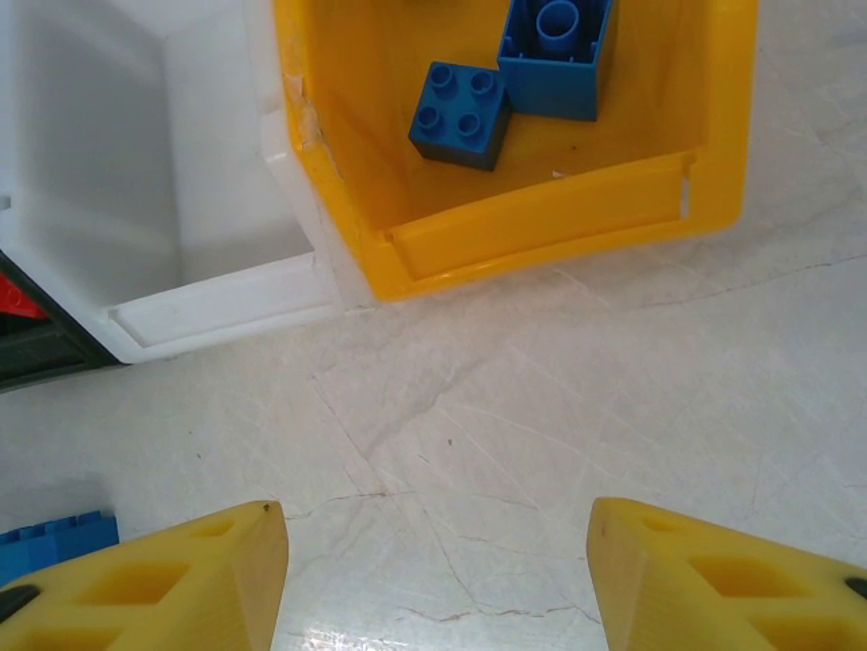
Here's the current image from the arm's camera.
When adding a border on one side to centre the white bin near <152, 175>, which side gets the border, left or right?
left
If you faced the camera, which of your ears, left or right, would be nearer to the white bin near <152, 175>?
right
